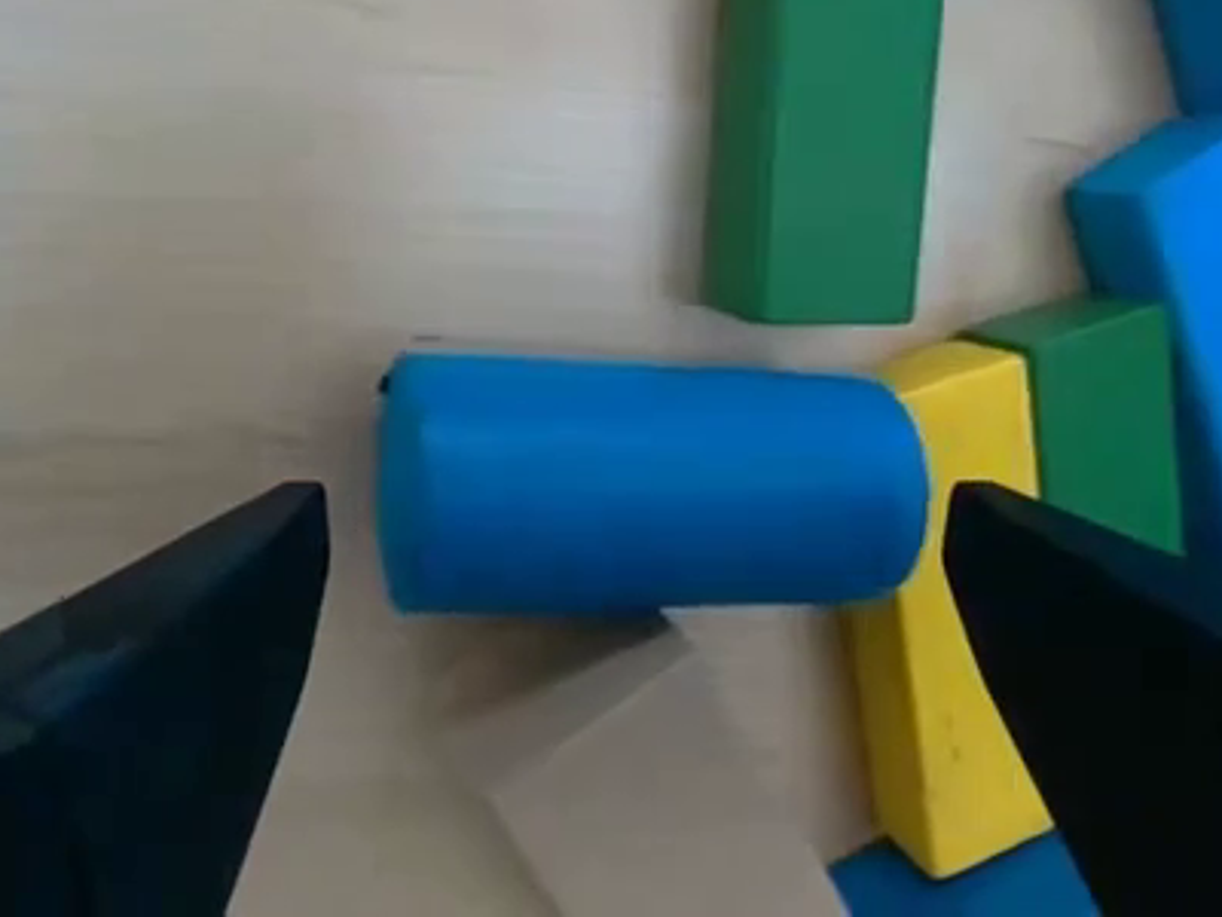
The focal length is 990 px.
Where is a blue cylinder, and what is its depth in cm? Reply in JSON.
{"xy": [652, 487], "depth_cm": 10.8}
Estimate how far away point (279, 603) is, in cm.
9.2
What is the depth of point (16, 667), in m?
0.065
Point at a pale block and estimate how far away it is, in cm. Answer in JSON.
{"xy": [600, 762], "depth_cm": 11.5}
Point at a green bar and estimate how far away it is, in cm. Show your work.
Location: (826, 62)
Opposite edges: (712, 62), (937, 75)
Size in pixels = sqrt((937 - 712)^2 + (75 - 62)^2) = 225 px
Physical size: about 2.8 cm
Depth = focal length * physical size / size in pixels = 990 * 2.8 / 225 = 12.3 cm
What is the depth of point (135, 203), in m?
0.115
